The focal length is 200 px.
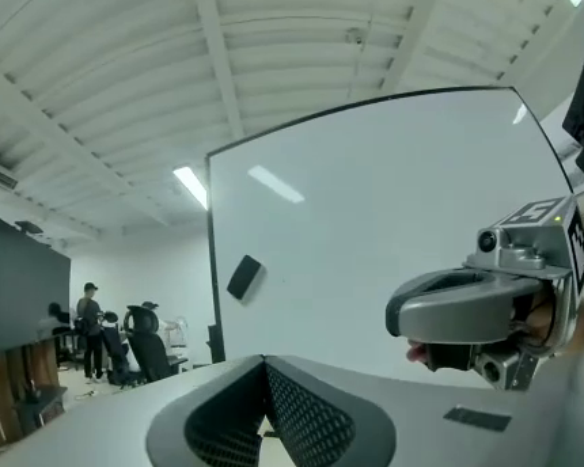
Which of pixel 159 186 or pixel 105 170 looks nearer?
pixel 105 170

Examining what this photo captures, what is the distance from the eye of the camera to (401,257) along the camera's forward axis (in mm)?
463

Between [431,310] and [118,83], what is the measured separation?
2234 mm

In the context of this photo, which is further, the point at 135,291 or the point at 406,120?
the point at 135,291

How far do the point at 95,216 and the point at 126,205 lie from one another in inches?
33.26

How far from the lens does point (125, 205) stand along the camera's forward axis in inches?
114.27

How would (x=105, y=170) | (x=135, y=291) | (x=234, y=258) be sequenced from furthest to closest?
(x=135, y=291) > (x=105, y=170) > (x=234, y=258)

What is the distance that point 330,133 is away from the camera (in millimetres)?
580

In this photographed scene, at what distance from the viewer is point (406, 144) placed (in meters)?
0.523

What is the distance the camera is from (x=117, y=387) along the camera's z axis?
1.875m

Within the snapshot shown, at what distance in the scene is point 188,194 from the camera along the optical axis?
3157 mm

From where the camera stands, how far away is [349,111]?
0.586 metres

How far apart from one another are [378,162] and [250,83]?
1693 millimetres

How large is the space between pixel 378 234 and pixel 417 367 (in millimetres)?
331

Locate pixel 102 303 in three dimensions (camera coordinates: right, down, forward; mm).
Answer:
(-3776, 1365, 2949)

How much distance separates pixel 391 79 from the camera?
170.1 centimetres

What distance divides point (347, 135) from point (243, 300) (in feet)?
1.802

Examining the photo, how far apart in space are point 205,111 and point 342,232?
78.60 inches

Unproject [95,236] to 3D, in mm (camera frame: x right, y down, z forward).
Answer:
(-4252, -9, 3310)

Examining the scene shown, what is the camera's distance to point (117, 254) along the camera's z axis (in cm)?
329.7

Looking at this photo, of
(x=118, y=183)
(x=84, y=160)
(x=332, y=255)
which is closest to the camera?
(x=332, y=255)

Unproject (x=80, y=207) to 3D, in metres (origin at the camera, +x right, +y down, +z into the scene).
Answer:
(-3.574, -0.545, 2.450)

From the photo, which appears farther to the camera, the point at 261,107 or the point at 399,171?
the point at 261,107
